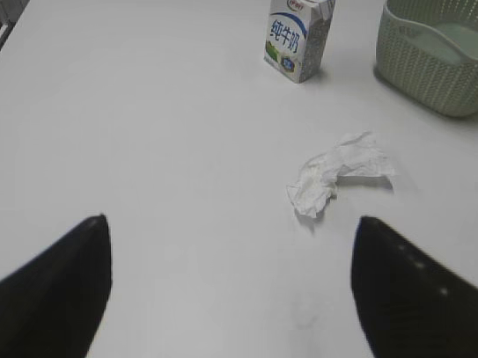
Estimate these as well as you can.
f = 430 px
Question: Would the white waste paper wad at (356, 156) sit on the right once the photo is rotated through 180 degrees?
Answer: No

Question: Taking max over x of the image's centre point and the white waste paper wad, which would be picked, the object or the centre?
Answer: The object

